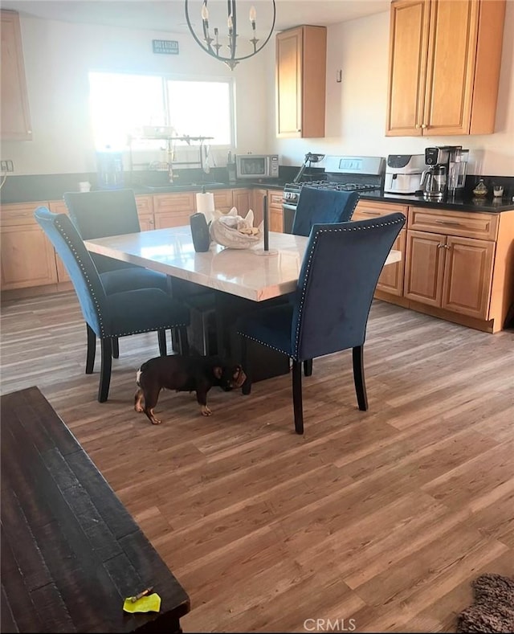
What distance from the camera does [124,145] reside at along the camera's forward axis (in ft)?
17.9

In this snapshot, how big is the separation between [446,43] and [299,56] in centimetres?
174

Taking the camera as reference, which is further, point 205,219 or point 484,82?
point 484,82

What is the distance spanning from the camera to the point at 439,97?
396 centimetres

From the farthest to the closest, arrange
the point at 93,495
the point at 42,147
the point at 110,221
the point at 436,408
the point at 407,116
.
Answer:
the point at 42,147 > the point at 407,116 > the point at 110,221 > the point at 436,408 > the point at 93,495

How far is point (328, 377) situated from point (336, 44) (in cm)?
358

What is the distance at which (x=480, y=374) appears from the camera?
314 cm

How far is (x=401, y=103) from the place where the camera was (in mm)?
4266

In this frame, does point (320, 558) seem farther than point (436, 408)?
No

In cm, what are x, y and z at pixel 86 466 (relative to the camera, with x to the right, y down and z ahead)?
(-45, 39, 142)

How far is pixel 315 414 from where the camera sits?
2711 millimetres

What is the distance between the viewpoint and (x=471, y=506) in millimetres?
1999

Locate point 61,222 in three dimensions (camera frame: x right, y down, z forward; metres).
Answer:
(-0.89, -0.43, 2.48)

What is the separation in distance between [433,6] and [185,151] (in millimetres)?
2790

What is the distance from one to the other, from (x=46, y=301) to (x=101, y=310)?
7.56 feet

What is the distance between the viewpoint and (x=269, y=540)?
1.85 metres

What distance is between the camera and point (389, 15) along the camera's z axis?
181 inches

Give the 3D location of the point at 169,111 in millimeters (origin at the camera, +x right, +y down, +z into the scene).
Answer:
(-904, -2114, 5602)

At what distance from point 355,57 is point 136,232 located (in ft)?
9.36

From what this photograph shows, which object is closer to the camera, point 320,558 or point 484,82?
point 320,558

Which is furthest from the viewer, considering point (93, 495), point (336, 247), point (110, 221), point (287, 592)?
point (110, 221)

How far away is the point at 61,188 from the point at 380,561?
4.52m

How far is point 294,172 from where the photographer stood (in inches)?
235
